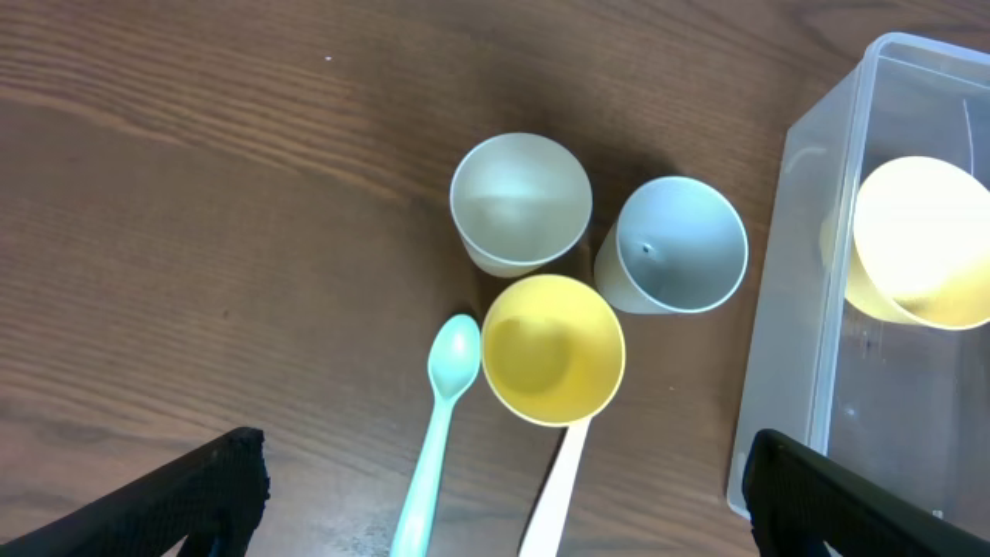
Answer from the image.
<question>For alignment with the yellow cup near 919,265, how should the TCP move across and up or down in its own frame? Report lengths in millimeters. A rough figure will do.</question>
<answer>Right: 296 mm, down: 72 mm</answer>
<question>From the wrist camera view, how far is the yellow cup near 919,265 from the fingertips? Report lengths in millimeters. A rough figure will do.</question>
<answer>393 mm</answer>
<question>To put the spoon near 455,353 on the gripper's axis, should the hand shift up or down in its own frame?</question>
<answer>Down</answer>
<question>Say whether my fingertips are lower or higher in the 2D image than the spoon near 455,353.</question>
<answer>Lower</answer>
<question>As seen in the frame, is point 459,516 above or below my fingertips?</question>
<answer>Below</answer>
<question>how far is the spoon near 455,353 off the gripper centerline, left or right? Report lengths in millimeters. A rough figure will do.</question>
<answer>Left: 27 mm</answer>
